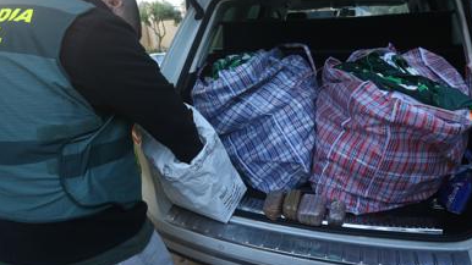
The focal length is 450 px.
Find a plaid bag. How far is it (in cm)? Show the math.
Pixel: (385, 138)
Endpoints: (313, 169), (467, 110)
Size in pixels = √((467 - 313)² + (169 - 110)²) = 165 px
True size ≈ 55.6 cm
Depth = focal length · true size / size in pixels = 450 · 55.6 / 165 = 151.6 cm
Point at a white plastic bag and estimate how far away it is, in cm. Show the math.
Pixel: (199, 175)
Endpoints: (143, 131), (235, 208)
Size in pixels = √((235 - 143)² + (208 - 131)²) = 120 px
True size ≈ 38.1 cm
Depth = focal length · true size / size in pixels = 450 · 38.1 / 120 = 142.9 cm
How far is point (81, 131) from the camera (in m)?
1.056
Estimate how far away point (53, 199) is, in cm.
106.8
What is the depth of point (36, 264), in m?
1.128
